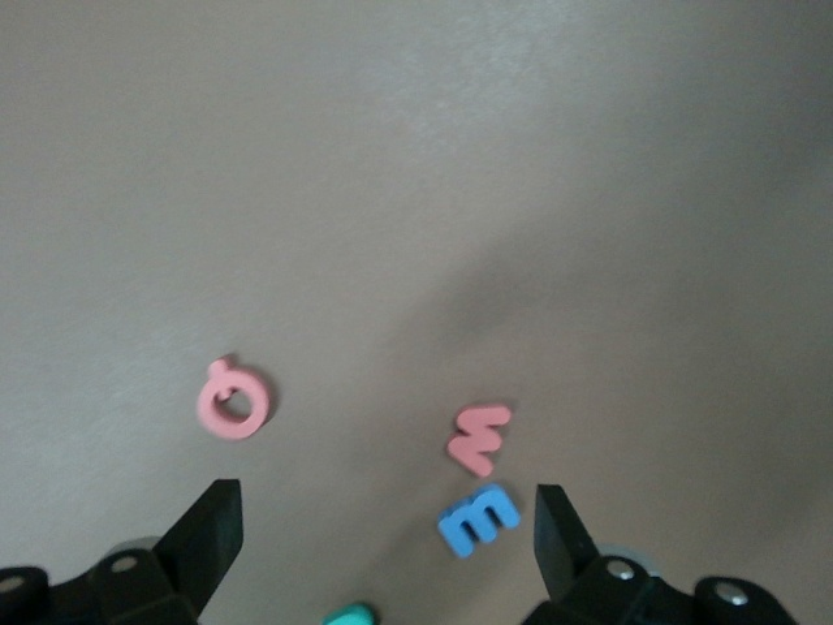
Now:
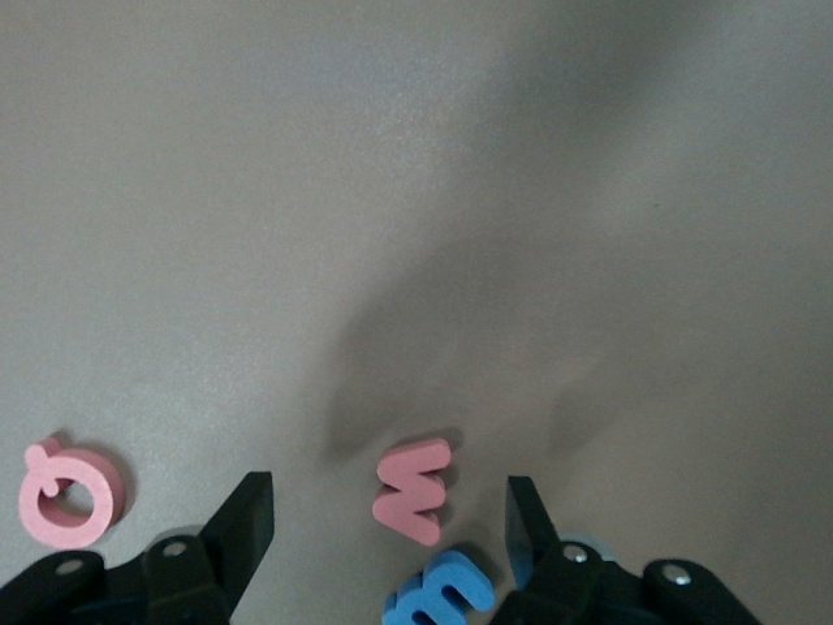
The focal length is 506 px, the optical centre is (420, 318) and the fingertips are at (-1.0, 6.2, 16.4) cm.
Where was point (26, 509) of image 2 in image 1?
[204, 405]
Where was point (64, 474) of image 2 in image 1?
[237, 384]
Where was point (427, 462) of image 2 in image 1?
[493, 419]
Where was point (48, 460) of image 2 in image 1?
[228, 372]
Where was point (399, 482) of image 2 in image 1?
[470, 429]
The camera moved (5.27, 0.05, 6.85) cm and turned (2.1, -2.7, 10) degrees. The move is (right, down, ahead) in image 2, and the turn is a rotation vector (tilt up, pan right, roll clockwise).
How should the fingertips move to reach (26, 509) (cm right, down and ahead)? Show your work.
In image 1: (204, 405)
Lens distortion: small
Corrected for the turn = (204, 405) rotated by (-2.1, 2.7, -10) degrees = (250, 456)
Disparity in x = 250 - 26 = 224 px
Pixels from centre = 250 - 420 = -170 px
Depth = (focal length * move right - pixels from centre * move ahead) / disparity = (506 * 5.27 - (-170) * 6.85) / 224 = (2666.62 - (-1164.5)) / 224 = 3831.12 / 224 = 17.1 cm
Right of the camera ~ -13.5 cm
Down from the camera ~ 6.5 cm
Offset = (right, down, depth) - fingertips = (-13.5, 6.5, 17.1) - (-1.0, 6.2, 16.4) = (-12.5, 0.3, 0.7) cm
Between the fingers? no
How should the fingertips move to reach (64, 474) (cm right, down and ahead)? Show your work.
In image 1: (237, 384)
Lens distortion: small
Corrected for the turn = (237, 384) rotated by (-2.1, 2.7, -10) degrees = (278, 430)
Disparity in x = 278 - 64 = 214 px
Pixels from centre = 278 - 420 = -142 px
Depth = (focal length * move right - pixels from centre * move ahead) / disparity = (506 * 5.27 - (-142) * 6.85) / 214 = (2666.62 - (-972.7)) / 214 = 3639.32 / 214 = 17.0 cm
Right of the camera ~ -12.1 cm
Down from the camera ~ 5.3 cm
Offset = (right, down, depth) - fingertips = (-12.1, 5.3, 17.0) - (-1.0, 6.2, 16.4) = (-11.1, -0.9, 0.6) cm
Between the fingers? no
